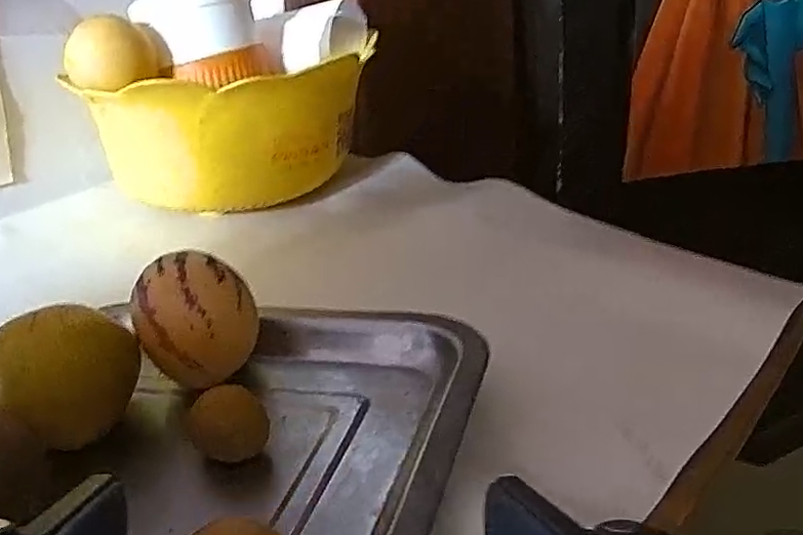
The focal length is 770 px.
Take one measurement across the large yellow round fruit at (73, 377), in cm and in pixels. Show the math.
Real span: about 5.6 cm
Opposite edges: (5, 324), (122, 416)
Span in the image = sqrt((122 - 5)^2 + (416 - 324)^2) = 149 px
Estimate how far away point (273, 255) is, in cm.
44.2
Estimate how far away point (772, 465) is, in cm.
112.7
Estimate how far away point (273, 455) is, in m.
0.269
